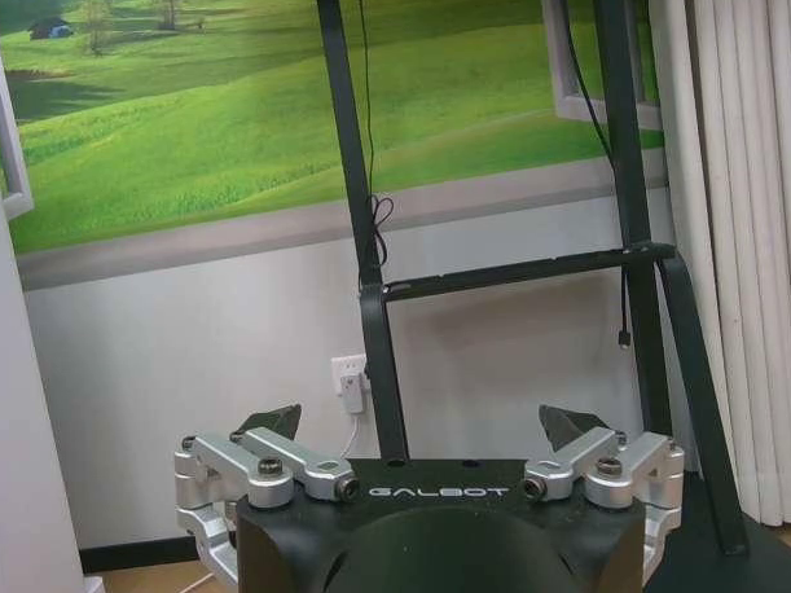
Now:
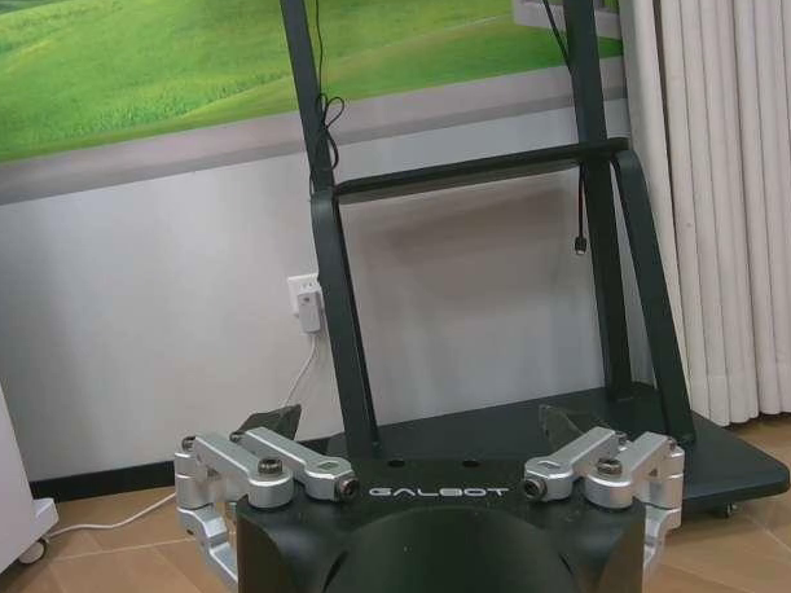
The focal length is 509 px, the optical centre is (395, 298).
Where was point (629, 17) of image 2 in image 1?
[672, 117]
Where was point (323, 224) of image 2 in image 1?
[372, 325]
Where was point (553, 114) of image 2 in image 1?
[595, 203]
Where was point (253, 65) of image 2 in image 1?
[303, 156]
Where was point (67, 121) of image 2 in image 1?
[128, 208]
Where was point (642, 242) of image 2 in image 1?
[689, 347]
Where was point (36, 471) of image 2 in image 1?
[87, 542]
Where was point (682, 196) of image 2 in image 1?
[728, 292]
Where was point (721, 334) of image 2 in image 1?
[771, 431]
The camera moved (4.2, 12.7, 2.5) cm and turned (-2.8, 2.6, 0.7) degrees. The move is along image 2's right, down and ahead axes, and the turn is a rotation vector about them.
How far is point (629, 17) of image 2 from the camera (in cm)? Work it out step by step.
In image 1: (672, 117)
Lens distortion: small
Without the rotation = (672, 117) rotated by (2.8, -2.6, -0.7) degrees = (645, 90)
Shift in y = 90 - 17 = 73 px
Pixels from centre = 90 - 298 = -208 px
Depth = (focal length * move down - pixels from centre * move ahead) / shift = (509 * 12.7 - (-208) * 2.5) / 73 = (6464.3 - (-520)) / 73 = 6984.3 / 73 = 95.7 cm
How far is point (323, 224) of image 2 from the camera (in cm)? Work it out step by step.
In image 1: (372, 325)
Lens distortion: small
Without the rotation = (372, 325) rotated by (2.8, -2.6, -0.7) degrees = (349, 301)
Shift in y = 301 - 224 = 77 px
Pixels from centre = 301 - 298 = 3 px
Depth = (focal length * move down - pixels from centre * move ahead) / shift = (509 * 12.7 - 3 * 2.5) / 77 = (6464.3 - 7.5) / 77 = 6456.8 / 77 = 83.9 cm
